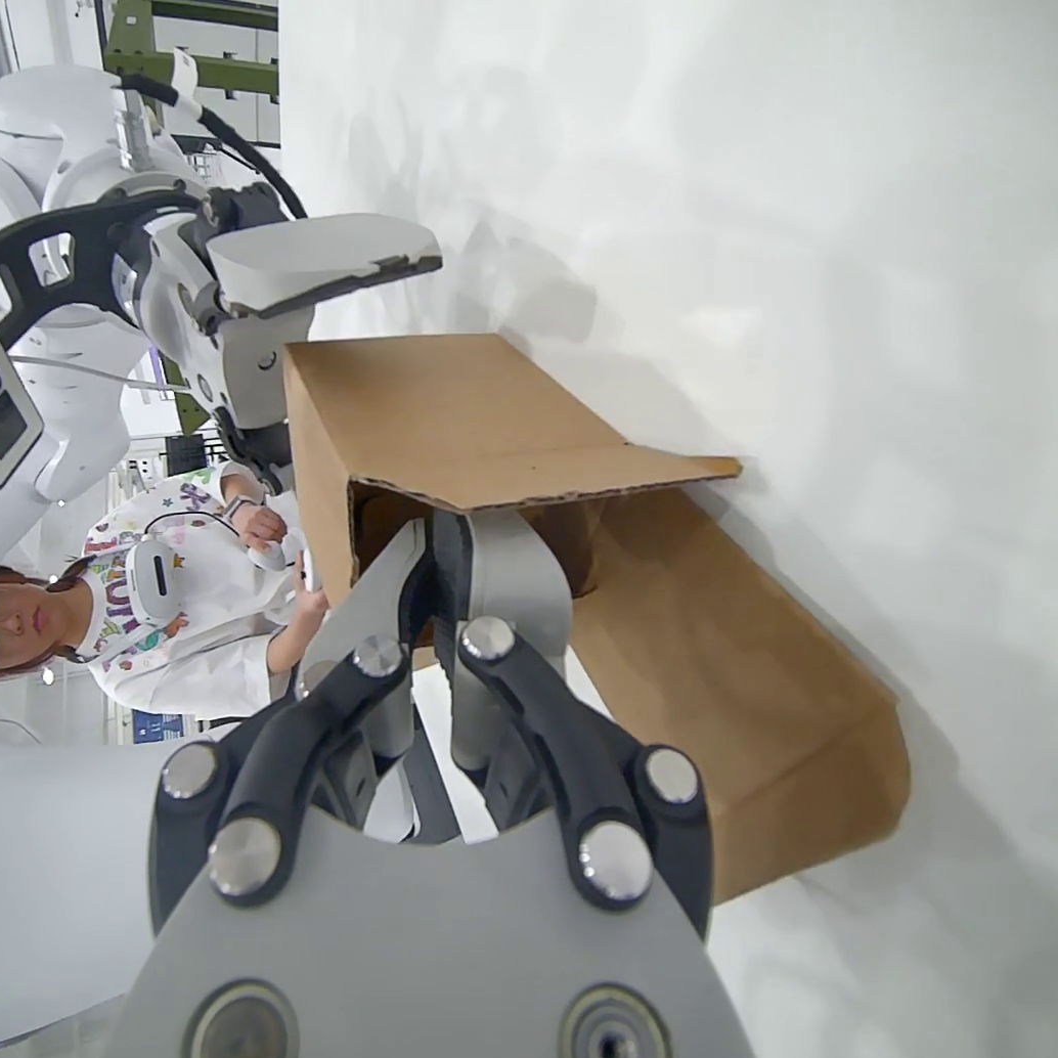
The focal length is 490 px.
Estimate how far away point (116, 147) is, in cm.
18.5
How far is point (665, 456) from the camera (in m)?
0.116
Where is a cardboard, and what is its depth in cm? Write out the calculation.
Pixel: (694, 647)
Edge pixels: (295, 345), (899, 815)
Span in pixels = √((899 - 295)² + (815 - 345)²) = 765 px
Physical span ≈ 18.6 cm
Depth = focal length · physical span / span in pixels = 490 · 18.6 / 765 = 11.9 cm
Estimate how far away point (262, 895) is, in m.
0.050
